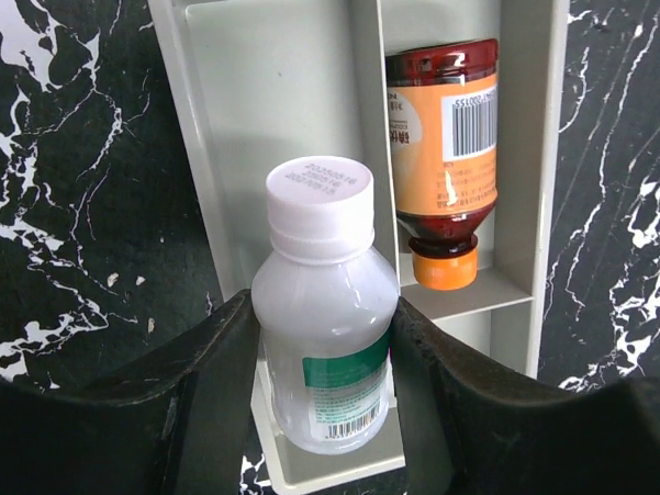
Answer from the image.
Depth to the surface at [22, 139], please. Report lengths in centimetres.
16.4 centimetres
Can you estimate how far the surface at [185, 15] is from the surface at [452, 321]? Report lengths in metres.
0.194 metres
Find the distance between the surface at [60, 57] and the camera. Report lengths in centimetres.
15.7 centimetres
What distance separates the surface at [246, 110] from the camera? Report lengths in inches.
6.9 inches
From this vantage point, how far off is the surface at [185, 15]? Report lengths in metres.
0.159 metres
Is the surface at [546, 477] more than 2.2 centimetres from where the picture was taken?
yes
